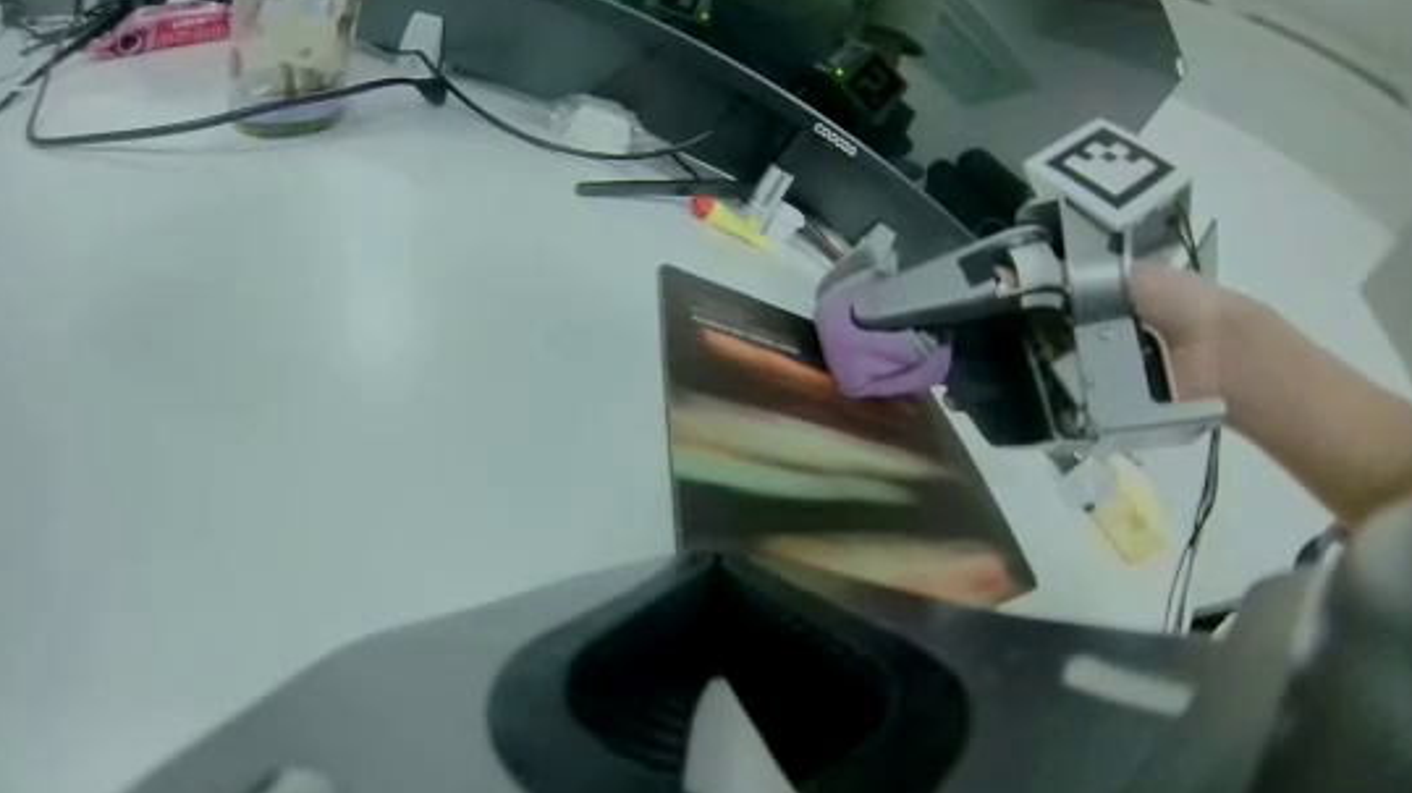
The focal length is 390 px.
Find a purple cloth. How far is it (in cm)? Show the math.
Pixel: (868, 362)
Edge pixels: (823, 297), (922, 395)
Span in pixels = √((922 - 823)² + (395 - 297)²) = 139 px
Real span ≈ 8.2 cm
Distance from the camera = focal length · real span / span in pixels = 390 · 8.2 / 139 = 23.0 cm
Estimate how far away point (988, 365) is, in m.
0.20
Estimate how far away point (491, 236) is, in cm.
17.6
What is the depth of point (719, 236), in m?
0.31
